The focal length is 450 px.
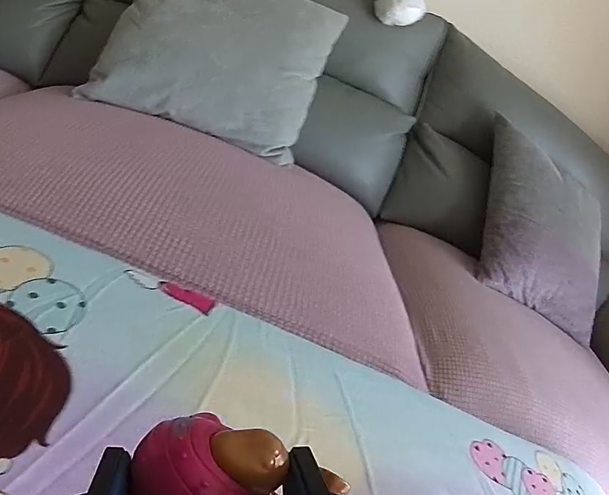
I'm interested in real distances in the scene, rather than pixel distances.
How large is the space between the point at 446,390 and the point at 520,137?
68.5cm

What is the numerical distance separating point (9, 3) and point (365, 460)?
1.093 meters

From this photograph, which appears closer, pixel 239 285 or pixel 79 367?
pixel 79 367

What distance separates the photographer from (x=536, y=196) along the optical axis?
0.896 meters

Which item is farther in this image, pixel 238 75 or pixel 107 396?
pixel 238 75

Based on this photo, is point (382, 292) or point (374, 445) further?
point (382, 292)

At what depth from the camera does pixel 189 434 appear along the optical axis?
0.322 ft

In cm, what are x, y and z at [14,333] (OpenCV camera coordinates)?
(-18.7, 5.0, 24.5)

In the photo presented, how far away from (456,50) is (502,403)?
854mm

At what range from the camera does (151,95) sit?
712mm

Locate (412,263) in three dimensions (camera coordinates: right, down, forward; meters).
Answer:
(0.198, 0.024, 0.814)

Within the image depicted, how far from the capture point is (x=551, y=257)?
0.879 m

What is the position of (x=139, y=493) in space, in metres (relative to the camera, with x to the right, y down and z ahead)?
(-0.038, 0.058, 0.090)

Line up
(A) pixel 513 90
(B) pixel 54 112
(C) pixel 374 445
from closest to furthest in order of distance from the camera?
(C) pixel 374 445, (B) pixel 54 112, (A) pixel 513 90

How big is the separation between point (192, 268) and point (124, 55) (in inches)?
19.49

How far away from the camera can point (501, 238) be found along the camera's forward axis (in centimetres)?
86.7

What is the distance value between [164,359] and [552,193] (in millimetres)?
932

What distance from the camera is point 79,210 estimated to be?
42.3 centimetres

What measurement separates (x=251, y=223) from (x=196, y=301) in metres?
0.196

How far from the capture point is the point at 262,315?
43.3cm

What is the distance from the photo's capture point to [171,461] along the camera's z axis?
3.57 inches

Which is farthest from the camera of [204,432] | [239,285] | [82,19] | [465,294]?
[82,19]

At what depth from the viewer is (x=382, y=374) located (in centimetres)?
43.5
